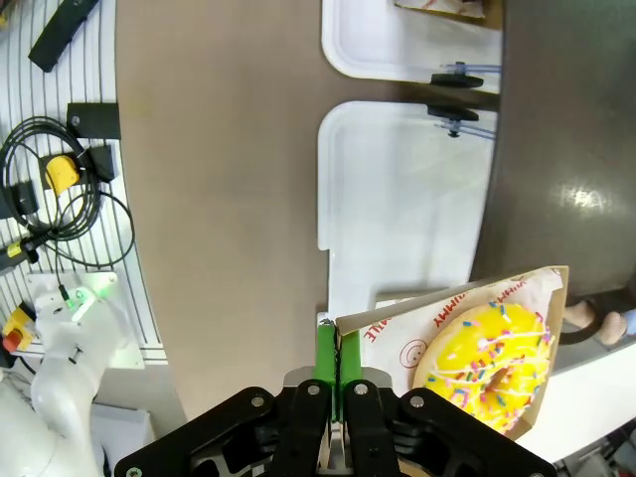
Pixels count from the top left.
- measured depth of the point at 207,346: 52 cm.
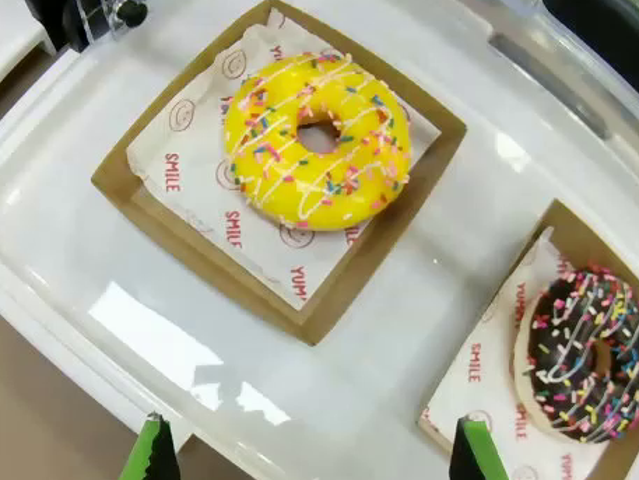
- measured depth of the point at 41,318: 21 cm.
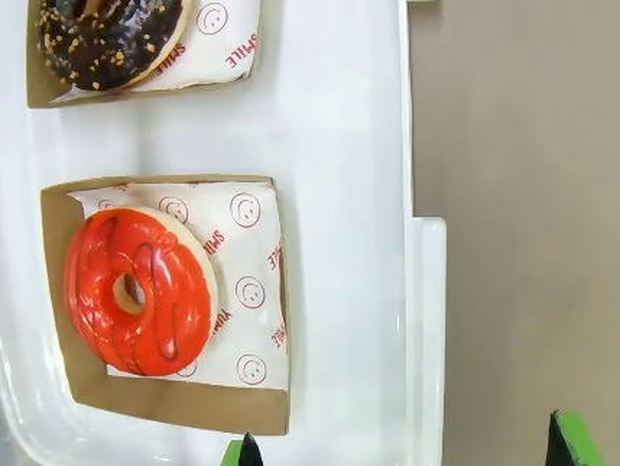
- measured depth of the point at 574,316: 24 cm.
